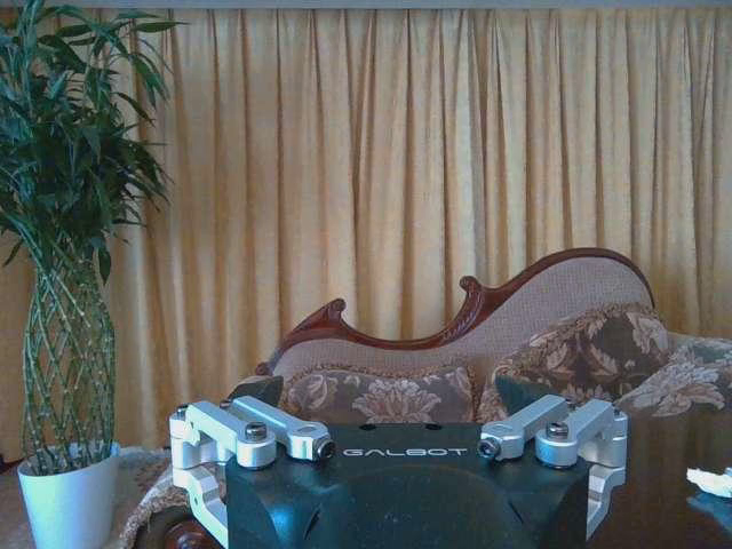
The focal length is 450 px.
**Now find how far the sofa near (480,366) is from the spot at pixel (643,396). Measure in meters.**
0.55

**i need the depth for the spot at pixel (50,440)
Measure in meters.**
1.78

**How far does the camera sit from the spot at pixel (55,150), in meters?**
1.55

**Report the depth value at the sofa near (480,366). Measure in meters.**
1.77

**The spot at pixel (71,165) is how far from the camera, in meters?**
1.59

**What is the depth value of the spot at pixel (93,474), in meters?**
1.67

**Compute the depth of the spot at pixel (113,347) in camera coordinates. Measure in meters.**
1.80

